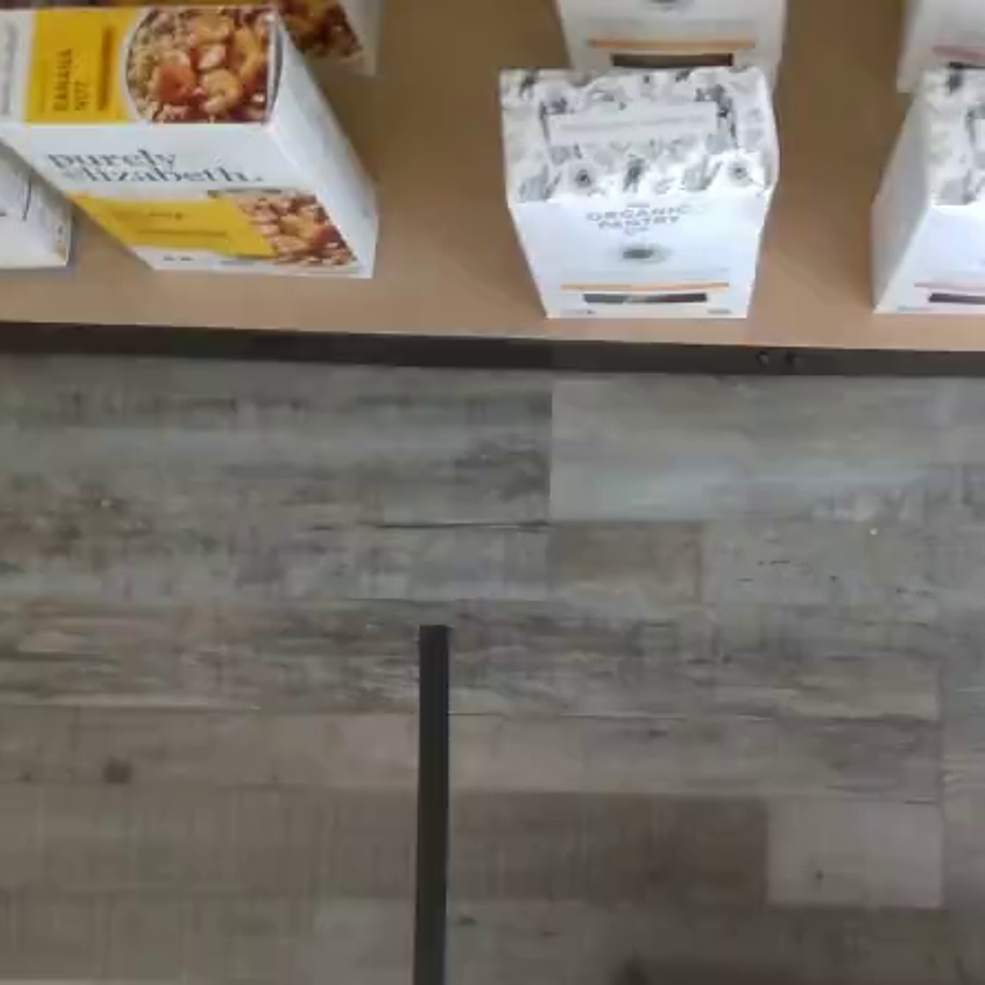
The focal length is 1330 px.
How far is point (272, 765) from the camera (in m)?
0.834
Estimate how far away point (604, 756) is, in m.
0.828
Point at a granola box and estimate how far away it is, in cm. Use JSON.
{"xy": [182, 122], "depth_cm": 59.8}
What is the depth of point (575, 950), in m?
0.812
